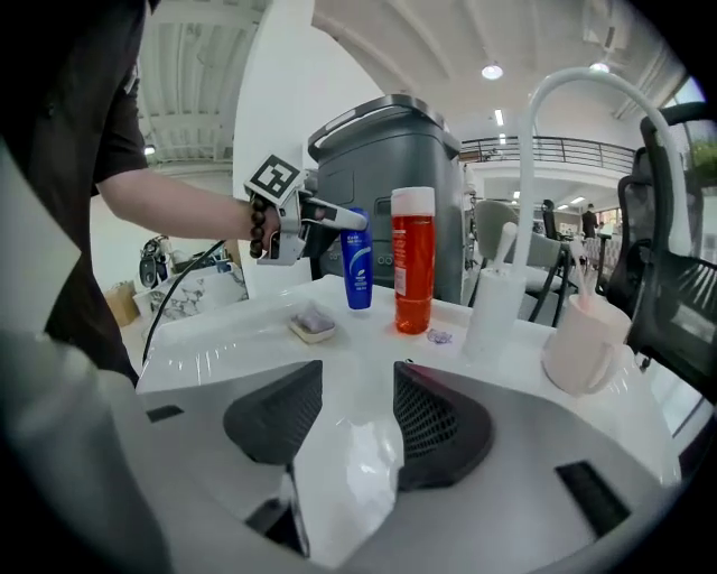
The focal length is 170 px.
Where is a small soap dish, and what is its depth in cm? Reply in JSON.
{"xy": [313, 324], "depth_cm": 33.9}
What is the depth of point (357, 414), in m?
0.240
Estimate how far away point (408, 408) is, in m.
0.089
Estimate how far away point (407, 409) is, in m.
0.091
